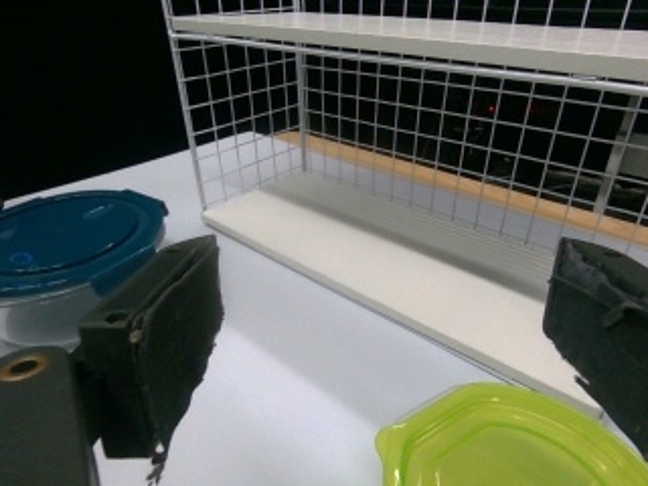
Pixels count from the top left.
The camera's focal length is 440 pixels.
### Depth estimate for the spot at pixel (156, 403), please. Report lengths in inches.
Its depth is about 2.7 in.

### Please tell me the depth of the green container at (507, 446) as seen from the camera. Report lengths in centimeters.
It's roughly 18.2 cm from the lens.

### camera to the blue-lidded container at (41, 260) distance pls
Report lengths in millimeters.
That's 305 mm.

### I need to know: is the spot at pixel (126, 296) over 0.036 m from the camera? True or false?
true

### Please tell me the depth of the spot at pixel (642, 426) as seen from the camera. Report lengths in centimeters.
About 7.0 cm.

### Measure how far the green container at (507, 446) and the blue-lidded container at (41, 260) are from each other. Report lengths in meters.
About 0.306 m apart.

